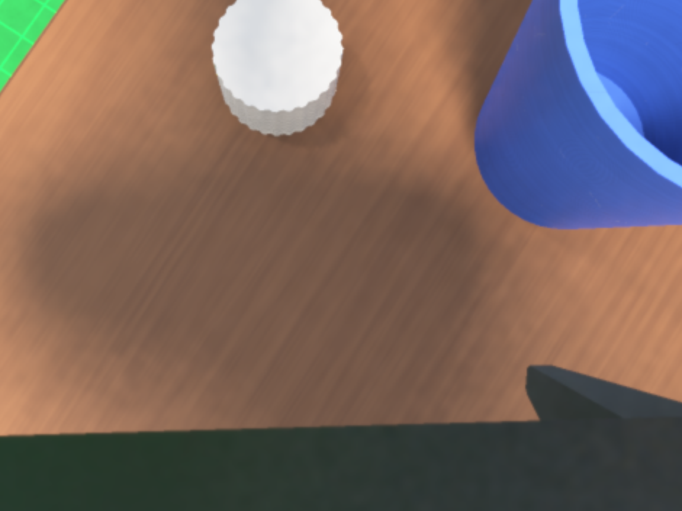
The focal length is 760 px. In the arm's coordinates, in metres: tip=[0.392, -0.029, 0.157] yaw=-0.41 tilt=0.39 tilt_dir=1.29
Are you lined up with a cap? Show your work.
Cap: at (277, 60)
Where the gripper would land: (268, 353)
Offset right in the image ≈ 0.005 m
Offset up in the image ≈ 0.082 m
Image right, in the arm's axes = (cos(yaw), sin(yaw)) = (cos(-0.41), sin(-0.41)) = (0.917, -0.399)
Image up, in the arm's axes = (-sin(yaw), cos(yaw)) = (0.399, 0.917)
Move = offset right · image right + offset up · image up = 0.005 · (0.917, -0.399) + 0.082 · (0.399, 0.917) = (0.037, 0.073) m
Target = tip + move = (0.392, -0.029) + (0.037, 0.073) = (0.429, 0.044) m
Distance to move = √(0.037² + 0.073²) = 0.082 m
Lined up (within 0.02 m)? 0.082 ≥ 0.02, so no
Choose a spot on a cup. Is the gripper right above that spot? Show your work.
Cup: at (642, 60)
Where the gripper would land: (268, 353)
Offset right in the image ≈ 0.108 m
Offset up in the image ≈ 0.081 m
Image right, in the arm's axes = (cos(yaw), sin(yaw)) = (cos(-0.41), sin(-0.41)) = (0.917, -0.399)
Image up, in the arm's axes = (-sin(yaw), cos(yaw)) = (0.399, 0.917)
Move = offset right · image right + offset up · image up = 0.108 · (0.917, -0.399) + 0.081 · (0.399, 0.917) = (0.131, 0.031) m
Target = tip + move = (0.392, -0.029) + (0.131, 0.031) = (0.523, 0.002) m
Distance to move = √(0.131² + 0.031²) = 0.135 m
Lined up (within 0.02 m)? 0.135 ≥ 0.02, so no
